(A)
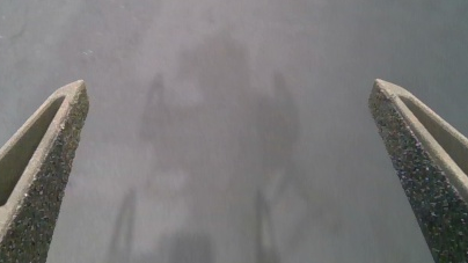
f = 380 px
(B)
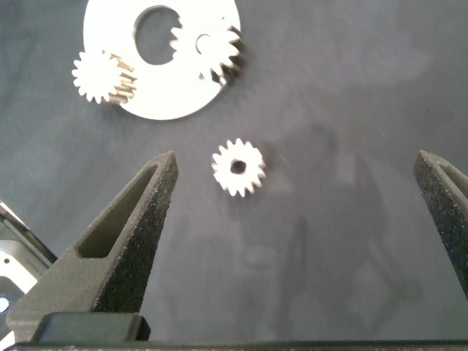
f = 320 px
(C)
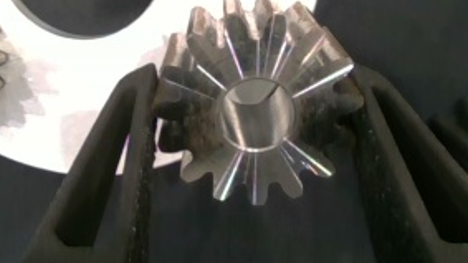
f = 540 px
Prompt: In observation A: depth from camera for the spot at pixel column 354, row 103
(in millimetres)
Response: 332 millimetres

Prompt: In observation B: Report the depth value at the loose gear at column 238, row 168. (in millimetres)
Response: 263 millimetres

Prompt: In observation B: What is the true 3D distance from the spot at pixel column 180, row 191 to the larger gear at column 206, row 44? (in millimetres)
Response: 128 millimetres

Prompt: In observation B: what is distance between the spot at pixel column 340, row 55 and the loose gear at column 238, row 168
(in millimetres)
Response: 123 millimetres

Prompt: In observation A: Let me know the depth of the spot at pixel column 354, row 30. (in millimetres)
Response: 348 millimetres

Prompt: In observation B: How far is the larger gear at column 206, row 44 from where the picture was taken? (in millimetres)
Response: 241 millimetres

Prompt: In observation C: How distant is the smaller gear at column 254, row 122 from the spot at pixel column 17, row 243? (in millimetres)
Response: 119 millimetres

